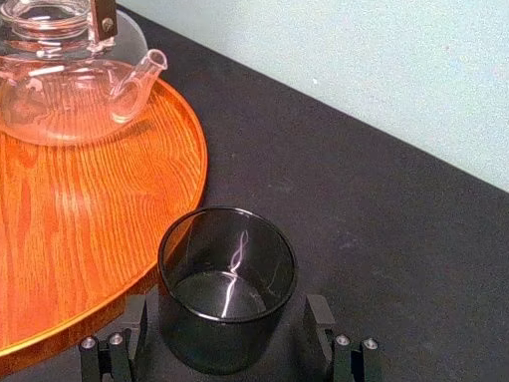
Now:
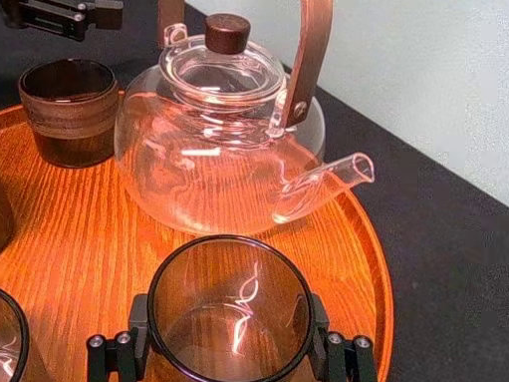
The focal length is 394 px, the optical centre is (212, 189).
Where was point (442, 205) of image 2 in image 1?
[261, 102]
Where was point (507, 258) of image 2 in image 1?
[303, 129]
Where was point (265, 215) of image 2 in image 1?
[107, 118]
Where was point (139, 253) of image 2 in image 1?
[9, 167]
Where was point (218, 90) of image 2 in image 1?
[48, 19]
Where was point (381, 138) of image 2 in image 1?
[218, 61]
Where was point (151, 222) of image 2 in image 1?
[18, 145]
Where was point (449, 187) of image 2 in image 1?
[268, 89]
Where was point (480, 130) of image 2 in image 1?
[282, 40]
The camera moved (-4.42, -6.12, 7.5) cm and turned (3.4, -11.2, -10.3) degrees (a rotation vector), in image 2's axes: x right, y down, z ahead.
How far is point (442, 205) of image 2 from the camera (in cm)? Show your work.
Match in image 1: (261, 102)
Lens distortion: small
With the camera's turn undone = (261, 102) rotated by (-3.4, 11.2, 10.3) degrees = (354, 140)
Shift in x = 354 - 442 = -88 px
Pixels from centre = 354 - 212 = 142 px
Depth = (focal length * move right - pixels from centre * move ahead) / shift = (394 * (-4.42) - 142 * 7.5) / (-88) = (-1741.48 - 1065) / (-88) = -2806.48 / (-88) = 31.9 cm
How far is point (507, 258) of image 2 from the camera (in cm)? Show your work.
Match in image 1: (303, 129)
Lens distortion: small
With the camera's turn undone = (303, 129) rotated by (-3.4, 11.2, 10.3) degrees = (396, 175)
Shift in x = 396 - 507 = -111 px
Pixels from centre = 396 - 212 = 184 px
Depth = (focal length * move right - pixels from centre * move ahead) / shift = (394 * (-4.42) - 184 * 7.5) / (-111) = (-1741.48 - 1380) / (-111) = -3121.48 / (-111) = 28.1 cm
